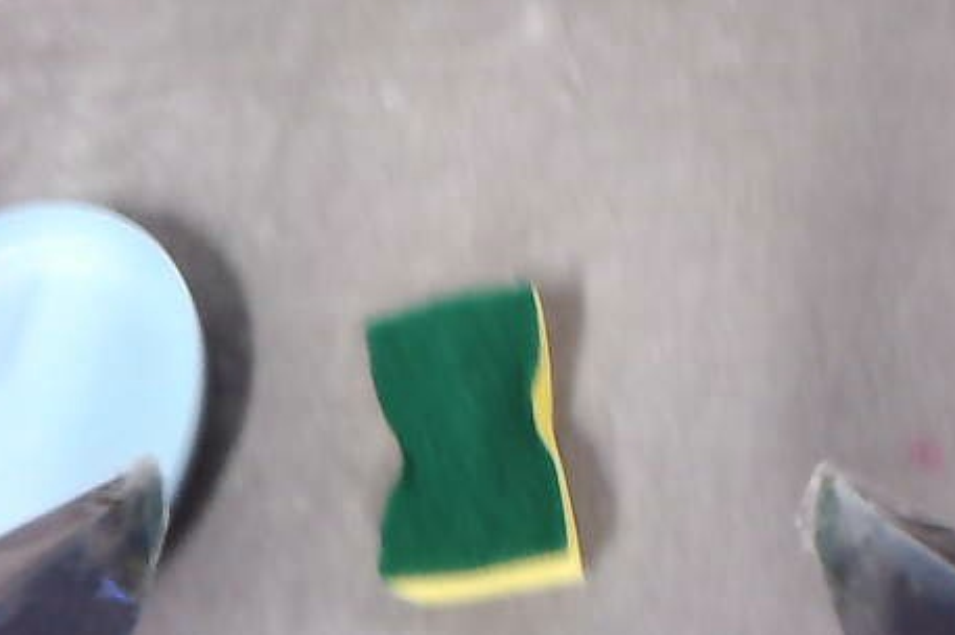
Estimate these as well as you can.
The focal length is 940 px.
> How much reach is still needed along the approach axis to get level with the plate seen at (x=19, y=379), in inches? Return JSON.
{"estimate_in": 11.2}
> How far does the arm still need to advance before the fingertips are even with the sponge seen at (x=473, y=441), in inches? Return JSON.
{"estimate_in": 6.7}
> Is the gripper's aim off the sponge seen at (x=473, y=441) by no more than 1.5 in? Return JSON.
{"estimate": false}
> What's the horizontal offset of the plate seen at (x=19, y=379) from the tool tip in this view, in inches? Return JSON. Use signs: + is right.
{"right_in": -8.6}
